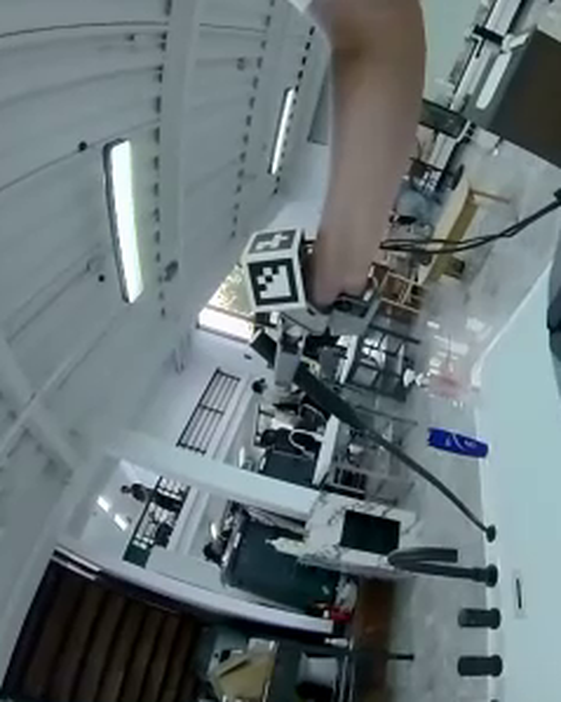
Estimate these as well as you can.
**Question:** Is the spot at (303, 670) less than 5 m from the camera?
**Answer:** Yep.

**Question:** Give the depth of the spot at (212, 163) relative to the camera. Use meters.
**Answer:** 3.81 m.

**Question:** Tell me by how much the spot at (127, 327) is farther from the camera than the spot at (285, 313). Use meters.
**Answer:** 3.07 m.

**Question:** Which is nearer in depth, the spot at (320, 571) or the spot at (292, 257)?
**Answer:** The spot at (292, 257).

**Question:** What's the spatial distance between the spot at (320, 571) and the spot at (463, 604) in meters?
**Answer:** 1.44 m.

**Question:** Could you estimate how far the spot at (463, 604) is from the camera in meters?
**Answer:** 1.48 m.

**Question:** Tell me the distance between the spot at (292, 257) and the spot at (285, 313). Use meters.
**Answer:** 0.07 m.

